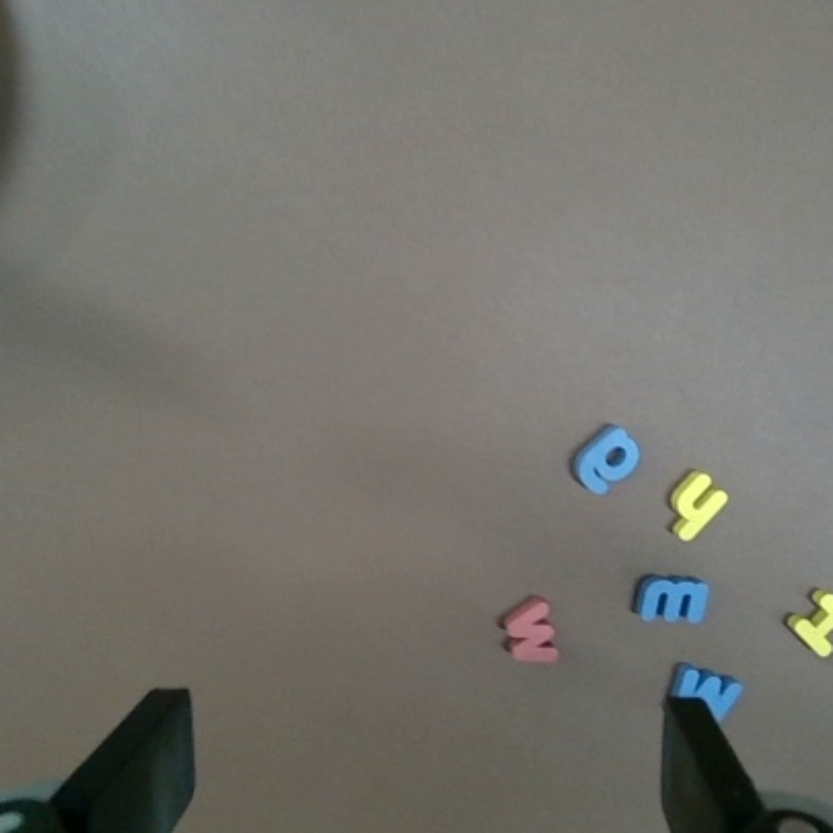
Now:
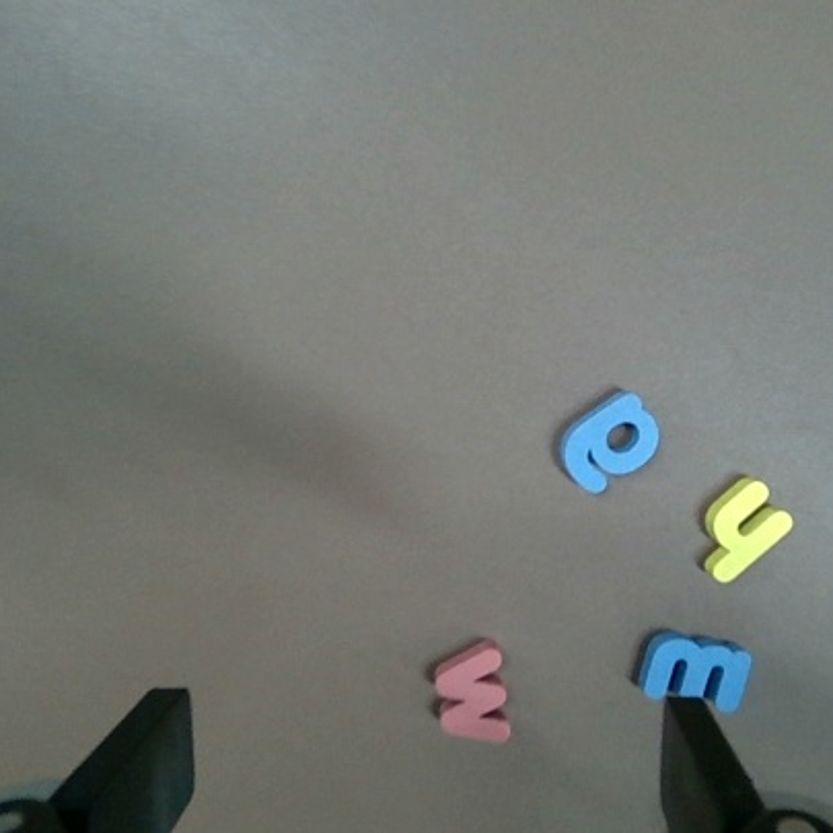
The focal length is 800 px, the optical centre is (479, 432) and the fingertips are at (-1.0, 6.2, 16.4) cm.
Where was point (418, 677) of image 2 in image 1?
[493, 625]
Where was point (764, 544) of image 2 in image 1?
[710, 513]
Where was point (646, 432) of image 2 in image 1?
[631, 452]
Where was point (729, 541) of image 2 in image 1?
[688, 514]
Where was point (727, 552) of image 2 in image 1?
[687, 521]
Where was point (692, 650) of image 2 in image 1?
[669, 586]
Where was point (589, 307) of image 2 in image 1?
[586, 373]
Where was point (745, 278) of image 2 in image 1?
[685, 344]
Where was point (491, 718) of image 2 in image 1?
[545, 647]
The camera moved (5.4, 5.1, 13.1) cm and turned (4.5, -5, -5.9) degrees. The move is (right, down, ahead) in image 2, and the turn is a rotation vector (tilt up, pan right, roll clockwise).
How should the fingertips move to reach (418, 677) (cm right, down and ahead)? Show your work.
Same point in image 1: (493, 625)
Lens distortion: small
With the camera's turn undone = (493, 625) rotated by (-4.5, 5, 5.9) degrees = (540, 698)
Disparity in x = 540 - 418 = 122 px
Pixels from centre = 540 - 479 = 61 px
Depth = (focal length * move right - pixels from centre * move ahead) / disparity = (800 * 5.4 - 61 * 13.1) / 122 = (4320 - 799.1) / 122 = 3520.9 / 122 = 28.9 cm
Right of the camera = (x - centre x) * depth / focal length = (418 - 479) * 28.9 / 800 = -2.2 cm
Down from the camera = (y - centre y) * depth / focal length = (677 - 432) * 28.9 / 800 = 8.9 cm
From the fingertips = (right, down, depth) - fingertips = (-2.2, 8.9, 28.9) - (-1.0, 6.2, 16.4) = (-1.2, 2.7, 12.5) cm
Would closing now pinch that exact spot? no
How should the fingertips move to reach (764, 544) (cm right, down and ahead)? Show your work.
Same point in image 1: (710, 513)
Lens distortion: small
With the camera's turn undone = (710, 513) rotated by (-4.5, 5, 5.9) degrees = (778, 609)
Disparity in y = 609 - 544 = 65 px
Pixels from centre = 609 - 432 = 177 px
Depth = (focal length * move down - pixels from centre * move ahead) / disparity = (800 * 5.1 - 177 * 13.1) / 65 = (4080 - 2318.7) / 65 = 1761.3 / 65 = 27.1 cm
Right of the camera = (x - centre x) * depth / focal length = (764 - 479) * 27.1 / 800 = 9.7 cm
Down from the camera = (y - centre y) * depth / focal length = (544 - 432) * 27.1 / 800 = 3.8 cm
From the fingertips = (right, down, depth) - fingertips = (9.7, 3.8, 27.1) - (-1.0, 6.2, 16.4) = (10.7, -2.4, 10.7) cm
Would closing now pinch that exact spot? no
